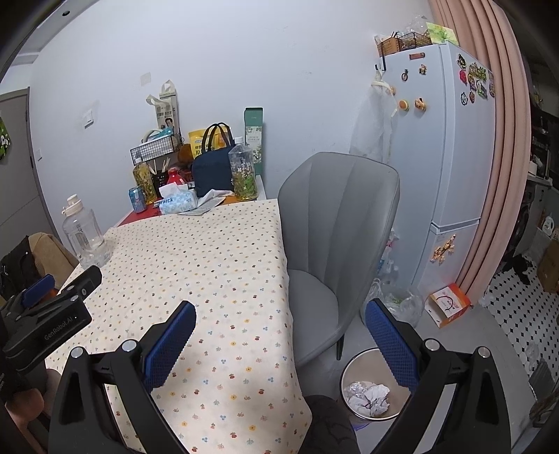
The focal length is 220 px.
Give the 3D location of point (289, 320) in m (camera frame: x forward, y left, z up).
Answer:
(0.350, -0.017, -0.138)

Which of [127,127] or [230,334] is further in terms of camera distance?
[127,127]

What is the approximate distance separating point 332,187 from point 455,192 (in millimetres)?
605

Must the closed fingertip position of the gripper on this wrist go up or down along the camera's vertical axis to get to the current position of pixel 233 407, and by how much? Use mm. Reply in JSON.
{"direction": "down", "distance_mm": 175}

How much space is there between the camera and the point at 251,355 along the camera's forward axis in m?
0.27

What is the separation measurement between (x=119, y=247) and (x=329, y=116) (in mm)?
1154

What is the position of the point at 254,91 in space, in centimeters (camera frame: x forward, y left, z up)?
(90.7, 12.7, 76.1)

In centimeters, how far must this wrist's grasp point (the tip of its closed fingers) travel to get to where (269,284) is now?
27.7

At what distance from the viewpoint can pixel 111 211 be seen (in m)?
1.11

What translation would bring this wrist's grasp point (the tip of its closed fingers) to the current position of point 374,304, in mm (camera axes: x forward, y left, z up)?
(-28, -49, 3)

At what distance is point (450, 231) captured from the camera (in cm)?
81.2

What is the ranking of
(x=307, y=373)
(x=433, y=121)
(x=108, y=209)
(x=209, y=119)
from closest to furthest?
1. (x=433, y=121)
2. (x=307, y=373)
3. (x=209, y=119)
4. (x=108, y=209)

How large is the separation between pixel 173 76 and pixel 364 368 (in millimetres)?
1572

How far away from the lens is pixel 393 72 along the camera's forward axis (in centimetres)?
74.8

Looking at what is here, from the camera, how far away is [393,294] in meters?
1.01

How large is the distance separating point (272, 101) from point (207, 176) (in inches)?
21.73

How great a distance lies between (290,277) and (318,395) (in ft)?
1.62

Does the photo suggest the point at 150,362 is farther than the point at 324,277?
No

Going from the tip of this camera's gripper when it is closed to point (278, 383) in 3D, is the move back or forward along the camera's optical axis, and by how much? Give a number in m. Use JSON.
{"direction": "forward", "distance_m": 0.106}

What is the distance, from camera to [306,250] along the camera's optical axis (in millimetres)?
831

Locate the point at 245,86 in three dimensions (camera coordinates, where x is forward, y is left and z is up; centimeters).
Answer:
(88.8, 17.2, 78.2)

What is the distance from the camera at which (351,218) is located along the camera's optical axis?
0.63 metres

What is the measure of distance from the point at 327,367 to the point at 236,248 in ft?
2.57

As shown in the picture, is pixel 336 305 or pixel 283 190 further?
pixel 283 190

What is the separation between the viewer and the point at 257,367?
25.7 cm

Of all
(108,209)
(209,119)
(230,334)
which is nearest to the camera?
(230,334)

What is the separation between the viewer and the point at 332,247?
2.412ft
